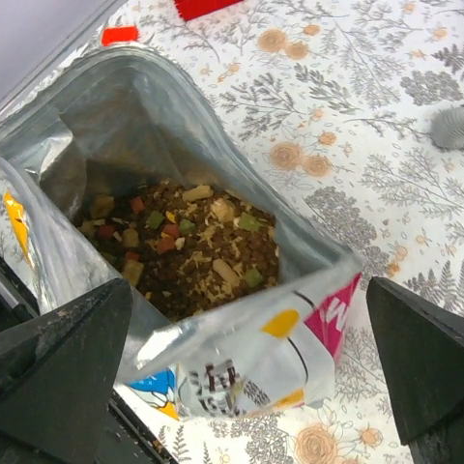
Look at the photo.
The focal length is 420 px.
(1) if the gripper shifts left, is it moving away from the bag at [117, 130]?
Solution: no
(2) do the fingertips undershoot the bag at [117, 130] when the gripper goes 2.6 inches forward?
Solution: yes
